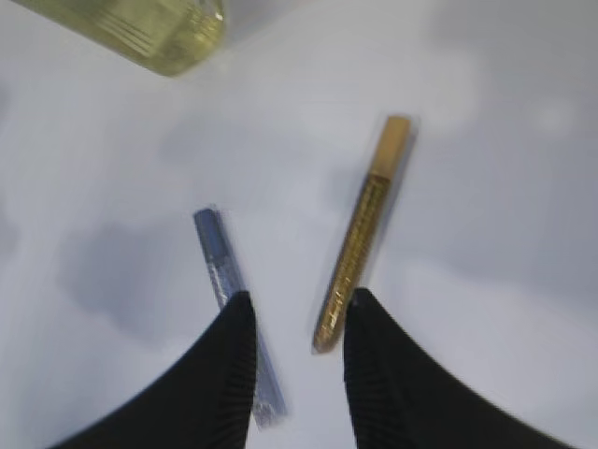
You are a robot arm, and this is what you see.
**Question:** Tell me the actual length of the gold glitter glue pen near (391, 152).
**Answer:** About 12.8 centimetres

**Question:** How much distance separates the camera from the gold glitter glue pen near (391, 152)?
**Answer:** About 23.3 centimetres

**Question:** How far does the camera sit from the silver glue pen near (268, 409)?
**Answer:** About 24.7 centimetres

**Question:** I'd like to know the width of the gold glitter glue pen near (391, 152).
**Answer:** About 1.4 centimetres

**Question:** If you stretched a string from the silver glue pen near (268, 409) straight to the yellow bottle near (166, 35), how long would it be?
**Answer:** About 22.1 centimetres

